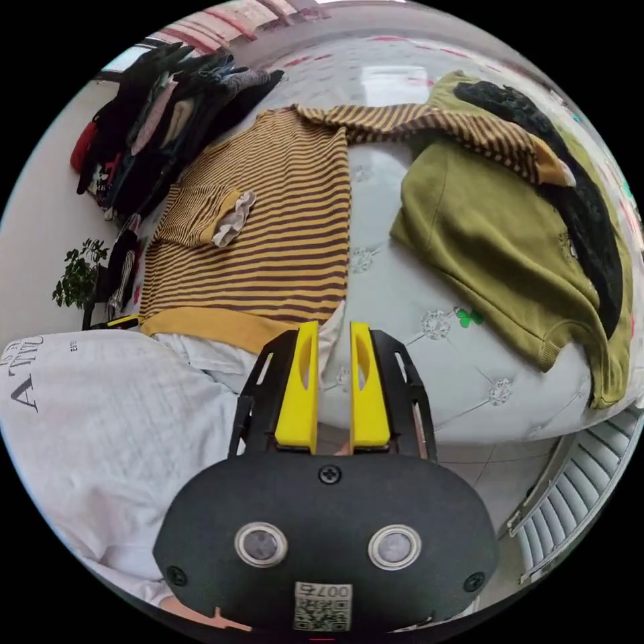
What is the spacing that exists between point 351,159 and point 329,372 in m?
0.347

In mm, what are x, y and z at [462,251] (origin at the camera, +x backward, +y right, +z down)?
(-179, 168, -89)

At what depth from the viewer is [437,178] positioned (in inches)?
6.69

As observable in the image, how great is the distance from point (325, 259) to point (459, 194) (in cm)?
20.5

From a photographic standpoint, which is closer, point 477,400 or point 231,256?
point 477,400

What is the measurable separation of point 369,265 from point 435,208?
0.112 metres

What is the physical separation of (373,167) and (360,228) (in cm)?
12.1

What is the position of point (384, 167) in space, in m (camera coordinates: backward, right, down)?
(-0.225, 0.097, -0.250)

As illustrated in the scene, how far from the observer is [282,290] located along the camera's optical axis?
27.4 centimetres

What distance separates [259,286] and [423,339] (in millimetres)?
251

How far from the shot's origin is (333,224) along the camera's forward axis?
24.5 cm

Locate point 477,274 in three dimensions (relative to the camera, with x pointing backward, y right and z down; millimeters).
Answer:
(-176, 186, -63)

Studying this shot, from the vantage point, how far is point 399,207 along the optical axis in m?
0.219

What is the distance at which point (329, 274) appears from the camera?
0.804ft

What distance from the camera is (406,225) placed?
19.7cm

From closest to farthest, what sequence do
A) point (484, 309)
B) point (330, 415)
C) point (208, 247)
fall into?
point (484, 309), point (330, 415), point (208, 247)

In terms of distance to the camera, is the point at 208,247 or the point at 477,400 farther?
the point at 208,247

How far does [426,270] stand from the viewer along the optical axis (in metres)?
0.207

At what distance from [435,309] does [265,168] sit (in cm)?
42.5

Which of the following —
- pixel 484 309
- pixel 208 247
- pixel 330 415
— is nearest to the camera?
pixel 484 309

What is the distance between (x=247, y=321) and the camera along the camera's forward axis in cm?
28.8

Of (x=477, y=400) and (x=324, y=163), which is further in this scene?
(x=324, y=163)

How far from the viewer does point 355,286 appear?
240mm
